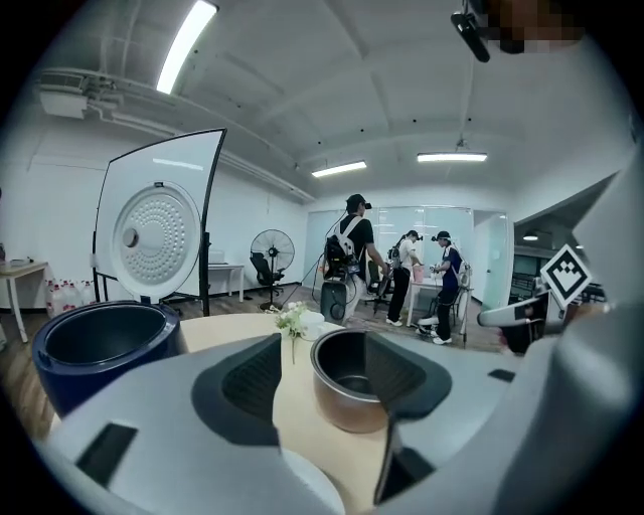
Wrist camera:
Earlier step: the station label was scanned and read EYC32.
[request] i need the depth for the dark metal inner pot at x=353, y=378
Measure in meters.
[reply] 0.34 metres from the camera.
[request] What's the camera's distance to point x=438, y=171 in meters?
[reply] 2.68 metres, roughly.
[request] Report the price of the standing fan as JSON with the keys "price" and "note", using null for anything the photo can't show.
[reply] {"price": null, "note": "The photo can't show what the fan cost."}
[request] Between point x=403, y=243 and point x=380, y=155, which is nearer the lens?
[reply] Should be point x=403, y=243.
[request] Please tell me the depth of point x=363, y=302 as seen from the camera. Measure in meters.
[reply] The camera is 3.43 metres from point x=363, y=302.
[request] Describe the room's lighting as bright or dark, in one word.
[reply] Bright
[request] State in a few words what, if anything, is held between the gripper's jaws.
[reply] Nothing clearly held; jaws are open
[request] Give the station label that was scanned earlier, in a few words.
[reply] Station label EYC32
